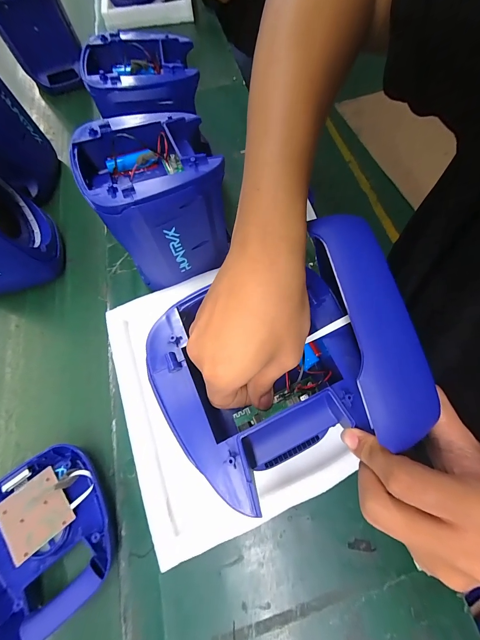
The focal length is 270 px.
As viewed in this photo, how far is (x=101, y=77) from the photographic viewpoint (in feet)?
1.356

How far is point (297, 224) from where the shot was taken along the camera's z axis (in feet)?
0.557

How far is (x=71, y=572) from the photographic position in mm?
402

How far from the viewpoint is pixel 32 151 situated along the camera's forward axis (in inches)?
23.46

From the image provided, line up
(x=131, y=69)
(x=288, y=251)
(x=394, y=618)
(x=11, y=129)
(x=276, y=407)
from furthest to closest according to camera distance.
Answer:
(x=11, y=129) → (x=131, y=69) → (x=394, y=618) → (x=276, y=407) → (x=288, y=251)

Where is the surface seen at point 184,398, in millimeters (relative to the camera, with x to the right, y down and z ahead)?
(-39, 59, 221)

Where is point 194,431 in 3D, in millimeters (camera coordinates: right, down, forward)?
(-30, 80, 213)

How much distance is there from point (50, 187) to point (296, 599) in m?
0.862

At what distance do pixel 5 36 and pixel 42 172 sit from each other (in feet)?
1.458

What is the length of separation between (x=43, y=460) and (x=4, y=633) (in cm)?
16.8

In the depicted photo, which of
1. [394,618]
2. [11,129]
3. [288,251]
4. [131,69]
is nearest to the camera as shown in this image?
[288,251]

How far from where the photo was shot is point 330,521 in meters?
0.370

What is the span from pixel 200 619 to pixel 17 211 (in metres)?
0.700

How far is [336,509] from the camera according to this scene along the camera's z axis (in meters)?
0.377

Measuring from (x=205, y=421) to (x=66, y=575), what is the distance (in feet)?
1.224

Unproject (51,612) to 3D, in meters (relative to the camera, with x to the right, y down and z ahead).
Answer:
(-0.211, 0.333, 0.360)

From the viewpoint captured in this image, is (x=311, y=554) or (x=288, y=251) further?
(x=311, y=554)

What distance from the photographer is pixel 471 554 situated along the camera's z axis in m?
0.139

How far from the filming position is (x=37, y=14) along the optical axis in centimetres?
69.0

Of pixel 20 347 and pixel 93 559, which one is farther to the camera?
pixel 20 347

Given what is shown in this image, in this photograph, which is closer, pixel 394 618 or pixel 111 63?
pixel 394 618

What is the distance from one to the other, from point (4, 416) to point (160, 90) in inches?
22.37

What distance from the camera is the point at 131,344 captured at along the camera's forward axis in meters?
0.458
